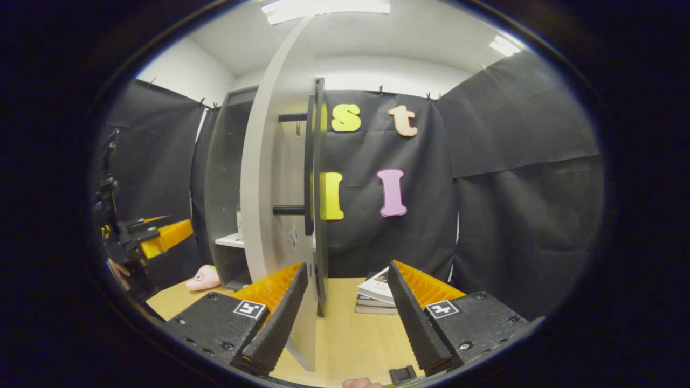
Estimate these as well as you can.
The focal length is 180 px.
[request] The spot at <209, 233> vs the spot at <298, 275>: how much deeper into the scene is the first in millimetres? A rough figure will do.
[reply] approx. 315 millimeters
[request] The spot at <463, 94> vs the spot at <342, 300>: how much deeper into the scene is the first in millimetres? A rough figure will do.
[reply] approx. 148 millimeters
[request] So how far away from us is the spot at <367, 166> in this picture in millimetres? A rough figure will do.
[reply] approx. 958 millimeters
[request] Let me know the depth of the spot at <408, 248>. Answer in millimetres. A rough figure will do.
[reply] approx. 909 millimeters
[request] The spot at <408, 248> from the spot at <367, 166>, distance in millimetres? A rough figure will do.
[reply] approx. 587 millimeters
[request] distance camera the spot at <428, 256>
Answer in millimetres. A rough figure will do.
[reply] approx. 900 millimeters
